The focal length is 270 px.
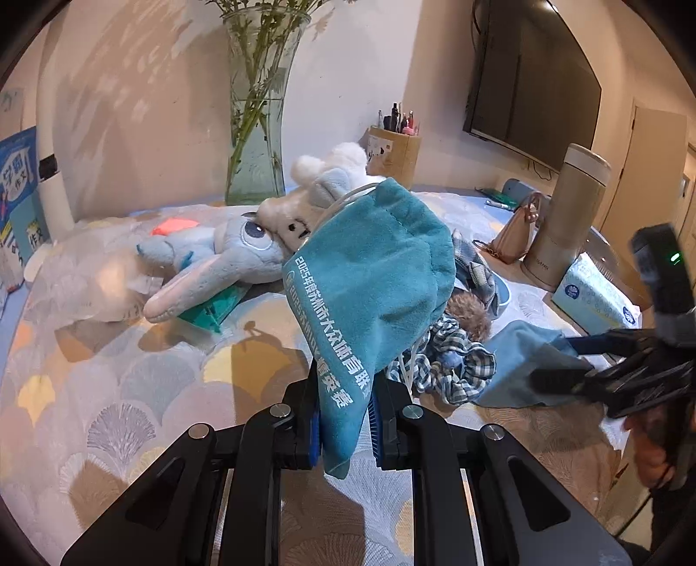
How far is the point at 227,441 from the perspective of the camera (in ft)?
0.215

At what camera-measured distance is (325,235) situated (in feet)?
0.387

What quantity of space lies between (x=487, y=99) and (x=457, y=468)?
586 millimetres

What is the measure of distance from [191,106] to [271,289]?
321 mm

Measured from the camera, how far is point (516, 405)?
0.504 feet

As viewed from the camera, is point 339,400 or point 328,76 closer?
point 339,400

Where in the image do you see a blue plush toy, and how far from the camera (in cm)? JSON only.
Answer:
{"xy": [218, 257], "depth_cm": 15.4}

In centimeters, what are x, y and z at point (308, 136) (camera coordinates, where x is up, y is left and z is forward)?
(26.0, 6.2, 39.7)

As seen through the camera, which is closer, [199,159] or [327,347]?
[327,347]

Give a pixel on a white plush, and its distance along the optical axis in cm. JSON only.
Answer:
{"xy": [326, 174], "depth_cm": 16.7}

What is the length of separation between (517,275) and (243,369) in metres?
0.332

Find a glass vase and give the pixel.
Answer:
(257, 126)

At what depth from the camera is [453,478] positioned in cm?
4.8

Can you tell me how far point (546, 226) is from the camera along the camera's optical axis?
270 mm

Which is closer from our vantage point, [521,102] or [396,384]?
[396,384]

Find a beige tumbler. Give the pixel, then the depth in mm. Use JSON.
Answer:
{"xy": [566, 217], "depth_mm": 239}

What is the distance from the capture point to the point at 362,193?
117 mm

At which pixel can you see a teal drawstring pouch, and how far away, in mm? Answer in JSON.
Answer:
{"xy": [370, 278], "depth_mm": 99}

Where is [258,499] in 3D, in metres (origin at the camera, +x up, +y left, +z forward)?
(-0.045, 0.019, 0.043)

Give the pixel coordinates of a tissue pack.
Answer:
(596, 296)

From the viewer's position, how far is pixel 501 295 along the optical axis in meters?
0.243

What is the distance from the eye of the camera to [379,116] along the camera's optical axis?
1.373ft

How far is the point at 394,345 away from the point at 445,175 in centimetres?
62.0
